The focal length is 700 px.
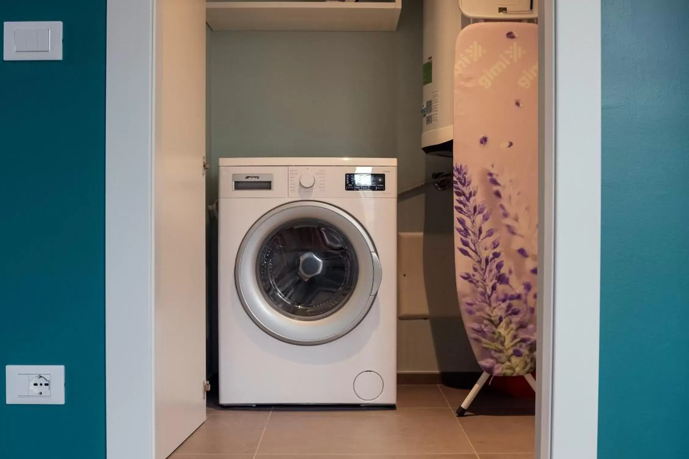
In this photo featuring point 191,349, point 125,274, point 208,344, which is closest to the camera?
point 125,274

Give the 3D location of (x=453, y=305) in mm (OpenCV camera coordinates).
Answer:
(485, 338, 3126)

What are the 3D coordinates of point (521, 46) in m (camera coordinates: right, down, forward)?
(0.62, -0.64, 2.47)

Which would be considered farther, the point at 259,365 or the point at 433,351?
the point at 433,351

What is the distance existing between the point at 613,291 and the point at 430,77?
4.56 feet

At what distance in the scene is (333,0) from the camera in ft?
9.39

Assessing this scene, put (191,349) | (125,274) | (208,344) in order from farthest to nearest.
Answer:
1. (208,344)
2. (191,349)
3. (125,274)

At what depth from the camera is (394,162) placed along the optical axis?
103 inches

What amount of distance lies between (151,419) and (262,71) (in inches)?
77.3

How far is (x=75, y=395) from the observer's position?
1562 mm

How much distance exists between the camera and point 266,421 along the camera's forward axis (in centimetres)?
250

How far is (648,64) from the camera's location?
5.24 ft

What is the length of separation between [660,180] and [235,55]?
2080mm

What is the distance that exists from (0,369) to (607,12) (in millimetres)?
1589

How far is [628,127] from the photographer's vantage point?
5.22 ft

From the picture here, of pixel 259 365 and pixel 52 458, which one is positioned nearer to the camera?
pixel 52 458

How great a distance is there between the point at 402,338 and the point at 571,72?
1.79 m

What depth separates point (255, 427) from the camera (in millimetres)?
2425

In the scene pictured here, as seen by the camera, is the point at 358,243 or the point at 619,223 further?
the point at 358,243

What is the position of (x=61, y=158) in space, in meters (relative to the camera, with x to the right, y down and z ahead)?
(-0.64, -0.16, 1.56)

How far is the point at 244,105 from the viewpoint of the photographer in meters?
3.15

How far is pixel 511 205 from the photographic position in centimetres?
245

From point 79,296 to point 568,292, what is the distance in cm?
109
